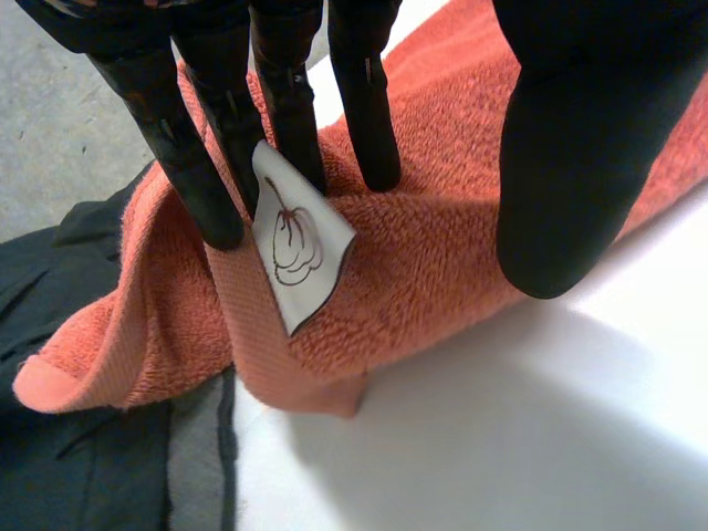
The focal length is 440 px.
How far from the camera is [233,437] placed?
161 millimetres

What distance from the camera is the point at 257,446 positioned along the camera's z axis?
0.505ft

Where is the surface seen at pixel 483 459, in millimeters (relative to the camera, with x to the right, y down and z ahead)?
(36, 54, 121)

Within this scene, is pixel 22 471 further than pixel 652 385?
Yes

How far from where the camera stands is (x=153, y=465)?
162 mm

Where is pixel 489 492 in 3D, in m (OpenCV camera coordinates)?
(0.036, 0.060, 0.116)

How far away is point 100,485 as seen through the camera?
6.61 inches

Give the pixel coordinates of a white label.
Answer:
(297, 249)

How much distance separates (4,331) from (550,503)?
0.271 metres

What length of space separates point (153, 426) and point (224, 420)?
3.6 cm

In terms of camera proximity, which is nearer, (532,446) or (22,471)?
(532,446)

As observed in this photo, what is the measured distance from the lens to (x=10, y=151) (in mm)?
526

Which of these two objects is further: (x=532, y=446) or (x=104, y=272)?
(x=104, y=272)

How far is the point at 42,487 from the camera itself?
0.178 m

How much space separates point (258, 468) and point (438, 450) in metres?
0.063

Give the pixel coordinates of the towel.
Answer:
[420, 254]

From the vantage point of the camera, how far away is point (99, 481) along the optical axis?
0.169 meters

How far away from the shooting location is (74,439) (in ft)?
0.614

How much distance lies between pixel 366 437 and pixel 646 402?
0.080m

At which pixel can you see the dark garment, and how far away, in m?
(77, 466), 0.179 m
